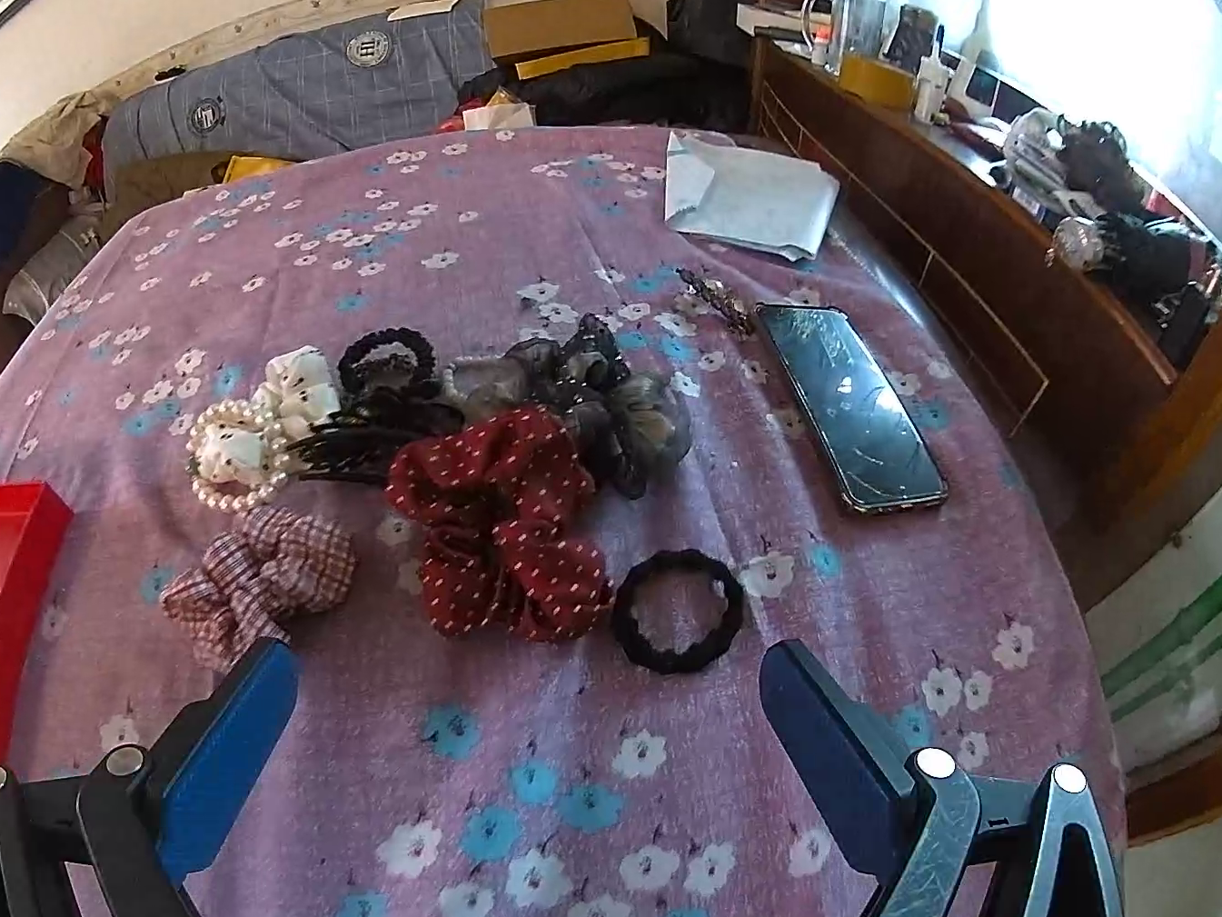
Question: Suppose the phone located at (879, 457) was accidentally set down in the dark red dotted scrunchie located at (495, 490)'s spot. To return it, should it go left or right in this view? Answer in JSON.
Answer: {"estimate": "right"}

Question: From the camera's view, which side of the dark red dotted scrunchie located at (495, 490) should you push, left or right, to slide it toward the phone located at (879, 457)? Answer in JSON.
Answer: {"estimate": "left"}

